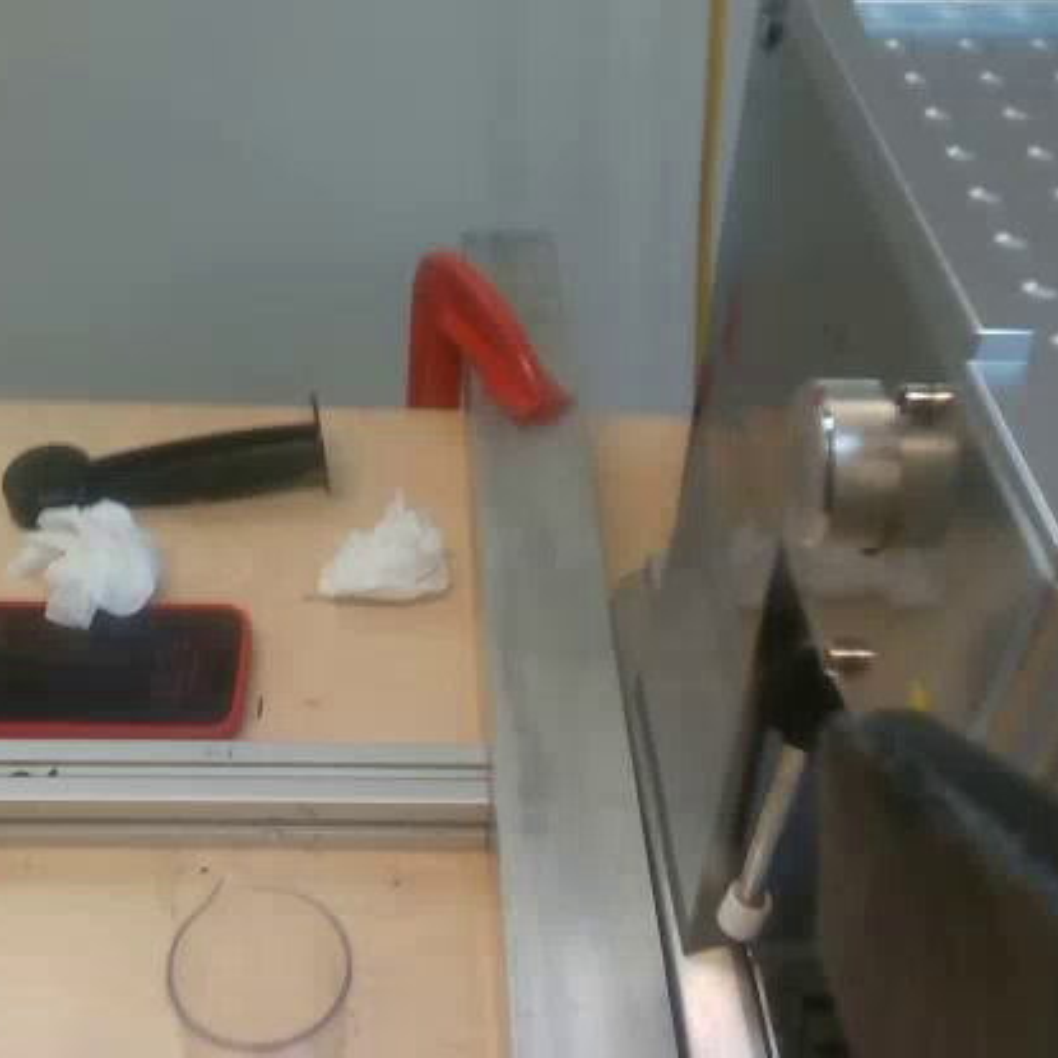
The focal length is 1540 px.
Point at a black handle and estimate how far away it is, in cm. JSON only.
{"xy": [166, 465], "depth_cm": 71.9}
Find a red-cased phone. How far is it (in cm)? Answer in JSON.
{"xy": [70, 669], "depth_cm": 63.3}
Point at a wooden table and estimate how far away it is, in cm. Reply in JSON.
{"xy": [358, 460], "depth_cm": 75.1}
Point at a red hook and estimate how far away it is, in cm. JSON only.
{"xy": [472, 337], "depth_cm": 71.8}
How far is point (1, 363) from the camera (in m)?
1.121
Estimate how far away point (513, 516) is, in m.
0.653
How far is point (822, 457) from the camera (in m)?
0.311
